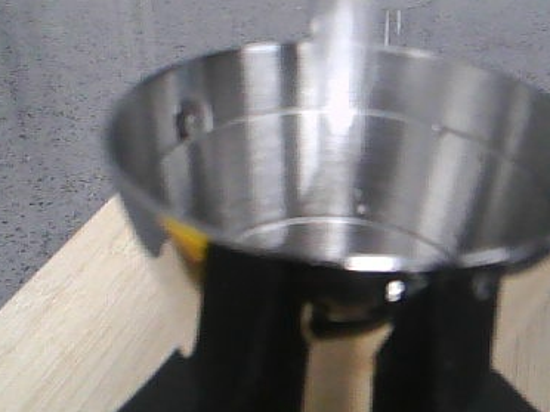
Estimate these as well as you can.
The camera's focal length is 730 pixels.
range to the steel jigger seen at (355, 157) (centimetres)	15
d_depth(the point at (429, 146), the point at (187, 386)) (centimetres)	6
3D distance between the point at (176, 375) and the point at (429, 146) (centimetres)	7
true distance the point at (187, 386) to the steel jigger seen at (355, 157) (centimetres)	7
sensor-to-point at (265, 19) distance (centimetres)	55
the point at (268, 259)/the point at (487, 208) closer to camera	point at (268, 259)
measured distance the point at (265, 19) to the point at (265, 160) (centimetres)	43
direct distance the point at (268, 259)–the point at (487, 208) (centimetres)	8
